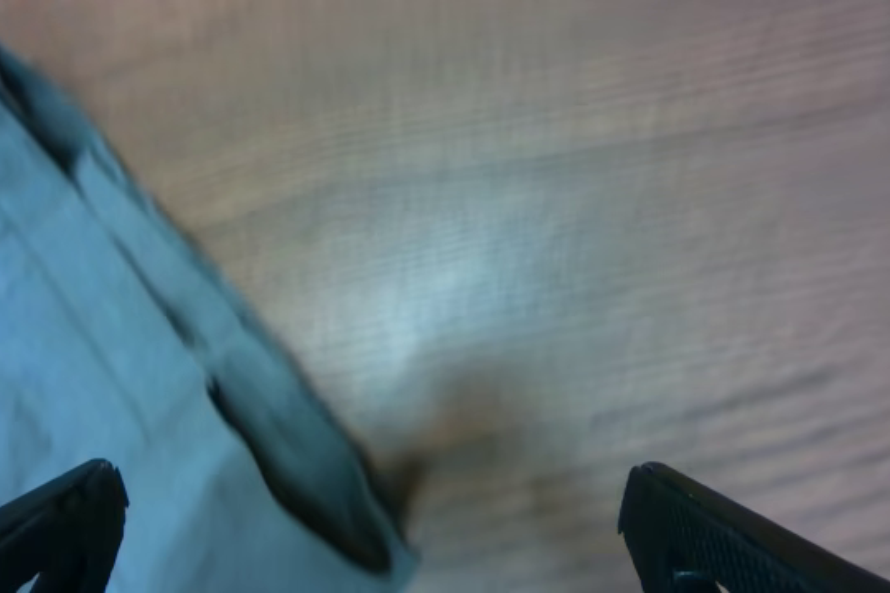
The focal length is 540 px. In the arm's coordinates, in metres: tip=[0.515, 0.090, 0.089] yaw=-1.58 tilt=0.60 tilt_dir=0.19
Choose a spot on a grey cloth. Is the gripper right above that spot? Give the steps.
Grey cloth: pixel (60, 346)
Spot straight below the gripper: (410, 435)
Error right in the picture ≈ -0.141 m
Error up in the picture ≈ 0.032 m
Picture right, in the arm's axes = (cos(yaw), sin(yaw)) = (cos(-1.58), sin(-1.58)) = (-0.009, -1.000)
Picture up, in the arm's axes = (-sin(yaw), cos(yaw)) = (1.000, -0.009)
Move = error right × picture right + error up × picture up = -0.141 × (-0.009, -1.000) + 0.032 × (1.000, -0.009) = (0.033, 0.141) m
New position = tip + move = (0.515, 0.090) + (0.033, 0.141) = (0.548, 0.231) m
Length of the move = √(0.033² + 0.141²) = 0.145 m
Lined up (within 0.02 m)? 0.145 ≥ 0.02, so no
